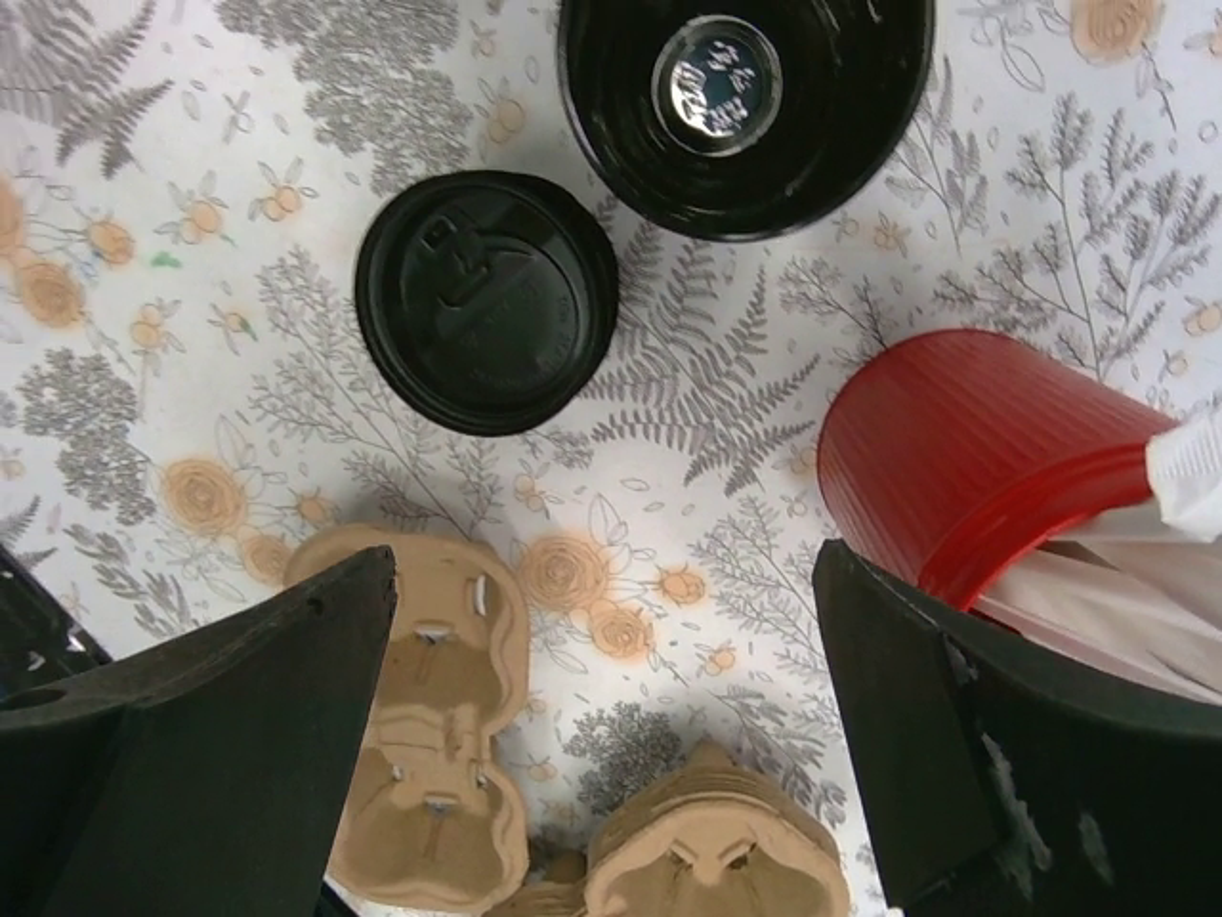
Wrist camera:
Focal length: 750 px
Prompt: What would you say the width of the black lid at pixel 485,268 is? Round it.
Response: 4 in

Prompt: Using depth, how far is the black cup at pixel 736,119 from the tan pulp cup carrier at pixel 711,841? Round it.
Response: 13 in

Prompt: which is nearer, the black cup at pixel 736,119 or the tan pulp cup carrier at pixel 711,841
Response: the black cup

